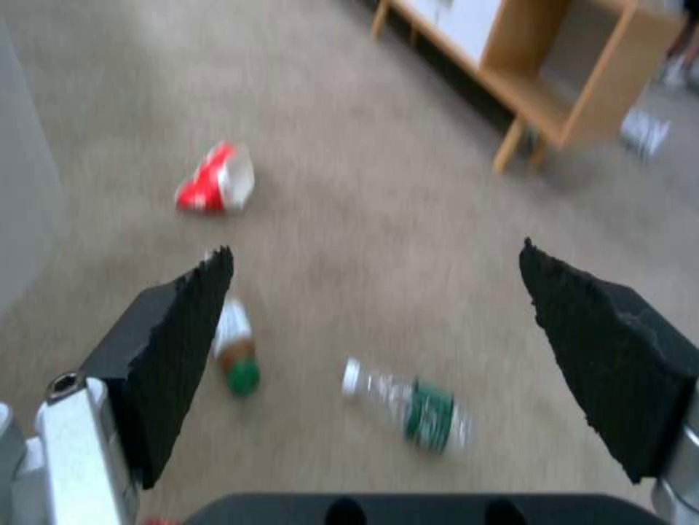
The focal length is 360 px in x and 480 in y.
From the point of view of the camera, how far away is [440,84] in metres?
1.31

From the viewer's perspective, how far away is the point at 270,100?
93.1cm

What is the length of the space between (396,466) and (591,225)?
85.8 cm

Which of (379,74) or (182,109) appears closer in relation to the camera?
(182,109)

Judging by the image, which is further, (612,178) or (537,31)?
(612,178)

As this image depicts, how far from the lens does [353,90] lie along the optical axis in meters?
1.09

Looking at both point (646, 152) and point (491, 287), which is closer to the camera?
point (491, 287)

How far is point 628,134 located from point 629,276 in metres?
0.86

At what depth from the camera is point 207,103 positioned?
0.84m

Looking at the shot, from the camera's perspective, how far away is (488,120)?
123.1 cm

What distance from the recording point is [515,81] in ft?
3.38

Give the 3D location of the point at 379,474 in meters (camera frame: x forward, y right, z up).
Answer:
(0.455, 0.037, -0.205)

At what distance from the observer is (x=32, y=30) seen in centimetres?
82.6

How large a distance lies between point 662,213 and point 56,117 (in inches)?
66.48

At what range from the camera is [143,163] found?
67.1cm

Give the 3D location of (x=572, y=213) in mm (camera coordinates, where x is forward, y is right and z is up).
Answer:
(1008, 635, 104)

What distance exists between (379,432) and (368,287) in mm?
207
